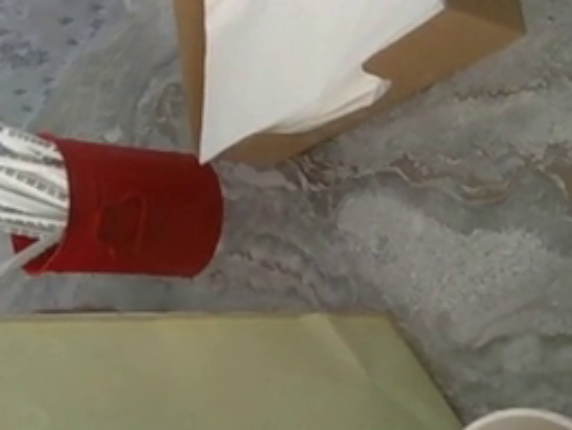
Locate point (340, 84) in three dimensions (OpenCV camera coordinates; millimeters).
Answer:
(28, -66, 437)

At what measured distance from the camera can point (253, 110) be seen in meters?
0.490

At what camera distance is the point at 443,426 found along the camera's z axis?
0.413 meters

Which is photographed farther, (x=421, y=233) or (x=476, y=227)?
(x=421, y=233)

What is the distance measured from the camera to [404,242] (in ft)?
1.528

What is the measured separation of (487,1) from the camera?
396 millimetres

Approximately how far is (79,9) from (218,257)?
310mm

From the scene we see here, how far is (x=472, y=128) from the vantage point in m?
0.434

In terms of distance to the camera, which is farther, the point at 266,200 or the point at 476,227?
the point at 266,200

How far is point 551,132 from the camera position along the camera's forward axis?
396 millimetres

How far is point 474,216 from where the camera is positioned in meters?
0.429

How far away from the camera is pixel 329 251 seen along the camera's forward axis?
51.5 cm

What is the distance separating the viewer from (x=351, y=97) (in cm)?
44.6

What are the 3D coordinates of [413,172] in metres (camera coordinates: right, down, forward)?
(0.069, -0.023, 0.464)

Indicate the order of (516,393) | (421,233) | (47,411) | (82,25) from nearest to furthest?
(47,411), (516,393), (421,233), (82,25)

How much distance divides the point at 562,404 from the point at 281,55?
0.780ft

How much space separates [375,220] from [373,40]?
0.112m

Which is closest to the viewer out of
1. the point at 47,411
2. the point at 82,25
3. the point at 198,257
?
the point at 47,411

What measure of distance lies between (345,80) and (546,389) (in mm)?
180

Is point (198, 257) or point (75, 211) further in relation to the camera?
point (198, 257)

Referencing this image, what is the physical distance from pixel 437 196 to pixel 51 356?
0.216 metres

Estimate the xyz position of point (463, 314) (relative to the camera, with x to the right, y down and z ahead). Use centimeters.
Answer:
(9.1, 5.1, 43.0)

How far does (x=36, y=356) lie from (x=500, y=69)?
0.255 meters
